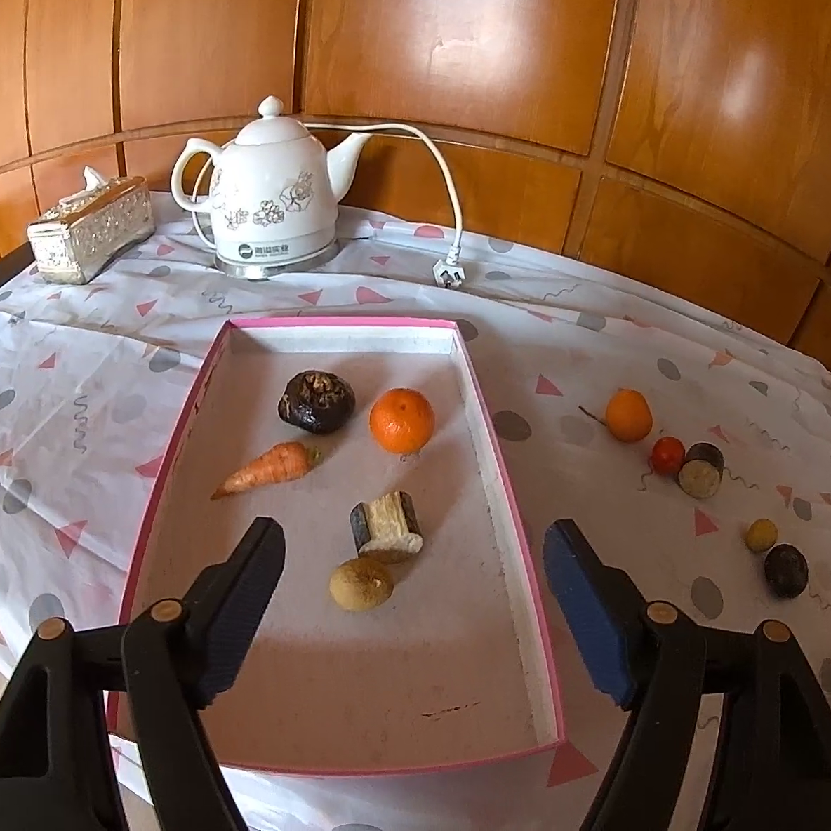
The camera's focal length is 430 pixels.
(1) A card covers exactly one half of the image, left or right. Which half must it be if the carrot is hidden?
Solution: Left.
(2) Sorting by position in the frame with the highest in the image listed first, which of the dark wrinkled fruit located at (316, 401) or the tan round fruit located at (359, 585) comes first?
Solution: The dark wrinkled fruit.
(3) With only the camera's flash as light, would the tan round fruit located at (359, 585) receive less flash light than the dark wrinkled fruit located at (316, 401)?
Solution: No.
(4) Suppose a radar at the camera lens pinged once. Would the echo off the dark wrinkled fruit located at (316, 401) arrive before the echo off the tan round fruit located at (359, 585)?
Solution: No.
